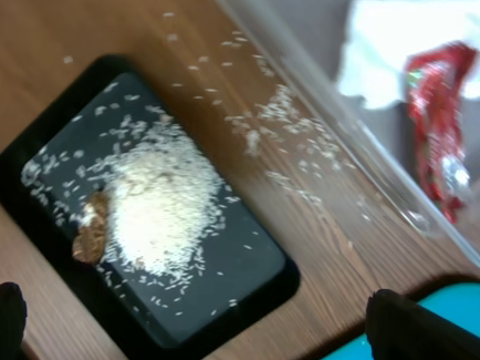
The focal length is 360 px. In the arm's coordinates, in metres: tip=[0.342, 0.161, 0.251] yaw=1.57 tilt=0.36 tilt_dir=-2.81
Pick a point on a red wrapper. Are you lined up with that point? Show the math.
Red wrapper: at (438, 68)
Spot straight below the gripper: (230, 181)
Gap right in the image ≈ 0.161 m
Gap up in the image ≈ 0.098 m
Image right, in the arm's axes = (cos(yaw), sin(yaw)) = (cos(1.57), sin(1.57)) = (0.001, 1.000)
Image up, in the arm's axes = (-sin(yaw), cos(yaw)) = (-1.000, 0.001)
Move = gap right × image right + gap up × image up = 0.161 × (0.001, 1.000) + 0.098 × (-1.000, 0.001) = (-0.098, 0.161) m
Target = tip + move = (0.342, 0.161) + (-0.098, 0.161) = (0.244, 0.322) m
Length of the move = √((-0.098)² + 0.161²) = 0.188 m
Lined up (within 0.02 m)? 0.188 ≥ 0.02, so no
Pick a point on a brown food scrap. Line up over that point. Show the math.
Brown food scrap: at (90, 242)
Spot straight below the gripper: (230, 181)
Gap right in the image ≈ -0.136 m
Gap up in the image ≈ -0.060 m
Image right, in the arm's axes = (cos(yaw), sin(yaw)) = (cos(1.57), sin(1.57)) = (0.001, 1.000)
Image up, in the arm's axes = (-sin(yaw), cos(yaw)) = (-1.000, 0.001)
Move = gap right × image right + gap up × image up = -0.136 × (0.001, 1.000) + (-0.060) × (-1.000, 0.001) = (0.060, -0.136) m
Target = tip + move = (0.342, 0.161) + (0.060, -0.136) = (0.402, 0.025) m
Length of the move = √(0.060² + (-0.136)²) = 0.149 m
Lined up already (within 0.02 m)? 0.149 ≥ 0.02, so no
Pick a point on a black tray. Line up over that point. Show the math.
Black tray: at (166, 339)
Spot straight below the gripper: (230, 181)
Gap right in the image ≈ -0.065 m
Gap up in the image ≈ -0.171 m
Image right, in the arm's axes = (cos(yaw), sin(yaw)) = (cos(1.57), sin(1.57)) = (0.001, 1.000)
Image up, in the arm's axes = (-sin(yaw), cos(yaw)) = (-1.000, 0.001)
Move = gap right × image right + gap up × image up = -0.065 × (0.001, 1.000) + (-0.171) × (-1.000, 0.001) = (0.171, -0.065) m
Target = tip + move = (0.342, 0.161) + (0.171, -0.065) = (0.513, 0.096) m
Length of the move = √(0.171² + (-0.065)²) = 0.183 m
Lined up already (within 0.02 m)? 0.183 ≥ 0.02, so no
